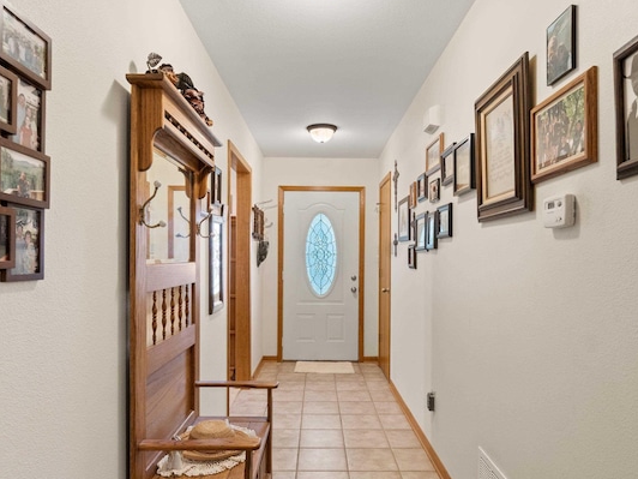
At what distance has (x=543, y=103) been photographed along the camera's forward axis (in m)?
1.50

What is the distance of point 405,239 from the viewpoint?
150 inches

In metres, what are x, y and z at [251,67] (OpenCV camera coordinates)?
(-0.43, -1.09, 3.02)

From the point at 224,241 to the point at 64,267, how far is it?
2.18m

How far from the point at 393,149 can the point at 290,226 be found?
1.77 m

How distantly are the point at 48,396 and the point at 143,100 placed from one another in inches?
37.9

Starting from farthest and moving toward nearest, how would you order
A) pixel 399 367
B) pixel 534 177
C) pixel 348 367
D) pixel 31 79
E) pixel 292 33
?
pixel 348 367 > pixel 399 367 > pixel 292 33 > pixel 534 177 > pixel 31 79

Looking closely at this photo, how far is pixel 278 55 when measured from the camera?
2.84 metres

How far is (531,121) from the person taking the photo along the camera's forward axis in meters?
1.60

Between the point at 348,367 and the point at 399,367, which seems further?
the point at 348,367

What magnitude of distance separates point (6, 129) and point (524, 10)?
168 cm

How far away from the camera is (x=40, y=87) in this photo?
42.9 inches

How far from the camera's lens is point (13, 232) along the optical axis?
3.20 ft

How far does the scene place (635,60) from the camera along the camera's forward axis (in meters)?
1.07

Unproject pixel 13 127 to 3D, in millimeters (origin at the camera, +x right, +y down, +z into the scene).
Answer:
(-629, -229, 977)

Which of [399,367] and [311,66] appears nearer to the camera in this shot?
[311,66]

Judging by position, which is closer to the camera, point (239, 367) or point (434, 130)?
point (434, 130)

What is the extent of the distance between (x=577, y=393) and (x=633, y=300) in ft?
1.19

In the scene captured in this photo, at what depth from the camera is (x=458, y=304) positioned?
7.86 feet

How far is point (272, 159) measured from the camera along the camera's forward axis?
5.75 meters

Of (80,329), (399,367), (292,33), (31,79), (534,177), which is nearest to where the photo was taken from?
(31,79)

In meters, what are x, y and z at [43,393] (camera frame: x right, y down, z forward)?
(-0.65, 0.36, 1.10)

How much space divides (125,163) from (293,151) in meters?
3.93
